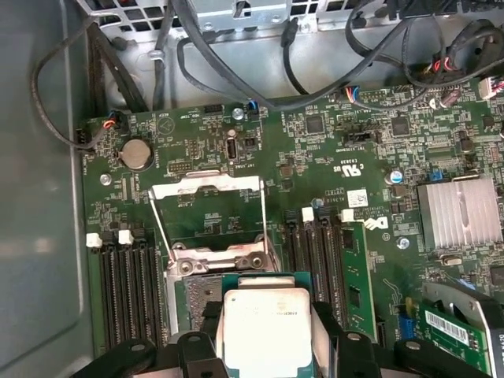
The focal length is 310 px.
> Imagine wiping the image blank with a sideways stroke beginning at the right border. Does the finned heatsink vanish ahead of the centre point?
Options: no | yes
yes
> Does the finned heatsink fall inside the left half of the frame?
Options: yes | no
no
